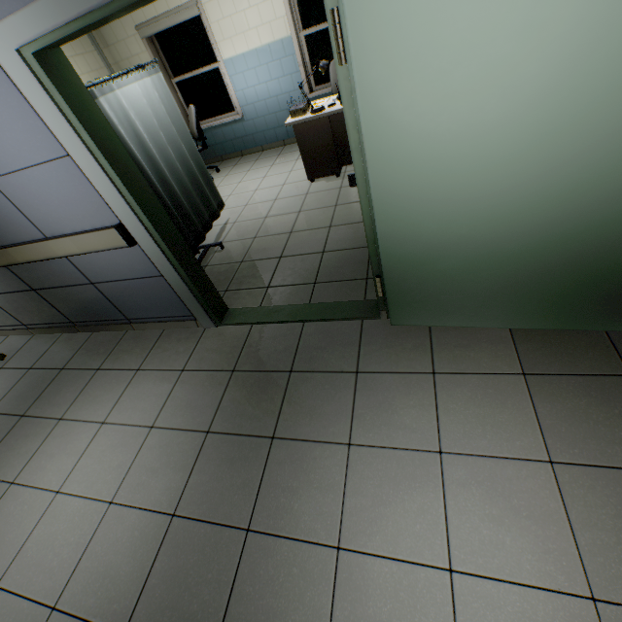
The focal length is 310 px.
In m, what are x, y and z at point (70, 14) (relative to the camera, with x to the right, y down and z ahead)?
(-1.07, -1.32, 1.38)

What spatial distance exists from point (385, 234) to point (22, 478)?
314cm

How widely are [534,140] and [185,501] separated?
2570mm

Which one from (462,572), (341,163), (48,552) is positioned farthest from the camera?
(341,163)

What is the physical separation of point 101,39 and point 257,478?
7958mm

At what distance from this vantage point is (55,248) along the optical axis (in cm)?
251

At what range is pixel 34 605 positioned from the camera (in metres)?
1.70

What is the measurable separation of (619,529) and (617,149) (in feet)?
5.10

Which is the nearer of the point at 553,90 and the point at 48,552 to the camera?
the point at 553,90

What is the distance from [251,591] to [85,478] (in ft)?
4.85

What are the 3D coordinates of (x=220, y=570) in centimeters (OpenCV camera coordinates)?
(-46, 132, 158)

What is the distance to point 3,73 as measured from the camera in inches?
65.0

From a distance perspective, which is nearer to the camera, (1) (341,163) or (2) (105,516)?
(2) (105,516)

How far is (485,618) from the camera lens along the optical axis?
48.4 inches

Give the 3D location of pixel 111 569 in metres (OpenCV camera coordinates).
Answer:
(-1.11, 1.43, 1.73)

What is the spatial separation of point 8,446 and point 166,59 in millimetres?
6789

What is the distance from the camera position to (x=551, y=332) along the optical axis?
1.99 m

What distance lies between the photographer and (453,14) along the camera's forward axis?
108cm

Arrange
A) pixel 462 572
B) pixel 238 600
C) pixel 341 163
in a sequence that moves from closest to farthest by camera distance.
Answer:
pixel 462 572
pixel 238 600
pixel 341 163

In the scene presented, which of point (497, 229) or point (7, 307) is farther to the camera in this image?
point (7, 307)

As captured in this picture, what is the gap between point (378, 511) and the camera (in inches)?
61.9

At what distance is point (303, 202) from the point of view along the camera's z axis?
4.32 m

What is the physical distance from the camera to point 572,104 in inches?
46.1
